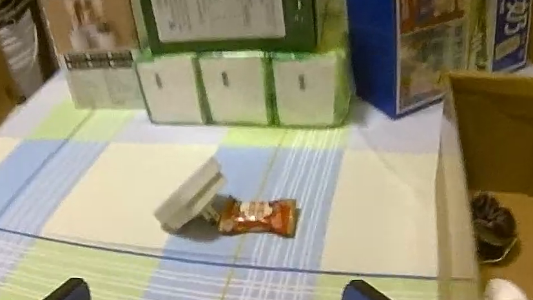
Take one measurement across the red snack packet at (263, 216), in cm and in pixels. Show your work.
Real size ≈ 7.1 cm
Edge pixels: (221, 214), (296, 218)
Apparent size = √((296 - 221)² + (218 - 214)²) = 75 px
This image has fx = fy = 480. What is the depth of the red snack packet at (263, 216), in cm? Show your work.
Distance from the camera = focal length · real size / apparent size = 480 · 7.1 / 75 = 45.4 cm
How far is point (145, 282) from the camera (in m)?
0.420
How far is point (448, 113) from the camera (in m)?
0.354
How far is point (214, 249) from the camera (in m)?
0.440
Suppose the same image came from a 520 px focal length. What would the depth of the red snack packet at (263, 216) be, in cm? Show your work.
Distance from the camera = focal length · real size / apparent size = 520 · 7.1 / 75 = 49.2 cm
